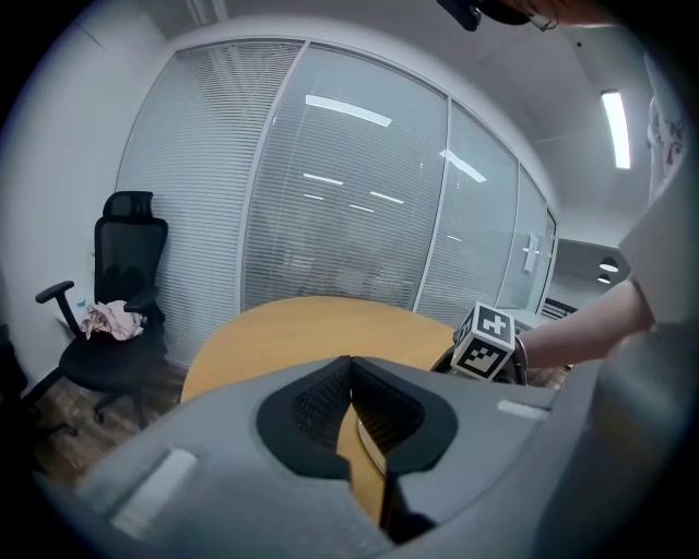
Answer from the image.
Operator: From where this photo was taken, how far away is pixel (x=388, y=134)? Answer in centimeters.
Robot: Somewhere near 80.1 centimeters.
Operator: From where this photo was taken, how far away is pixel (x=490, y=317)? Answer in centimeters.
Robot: Somewhere near 19.0 centimeters.
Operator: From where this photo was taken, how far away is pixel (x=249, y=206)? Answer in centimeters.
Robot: Somewhere near 73.3 centimeters.
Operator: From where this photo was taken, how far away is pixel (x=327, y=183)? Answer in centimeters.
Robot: Somewhere near 80.6 centimeters.
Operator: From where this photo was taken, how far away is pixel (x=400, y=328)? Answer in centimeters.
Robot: Somewhere near 66.7 centimeters.
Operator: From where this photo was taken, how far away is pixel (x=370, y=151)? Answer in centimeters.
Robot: Somewhere near 80.7 centimeters.
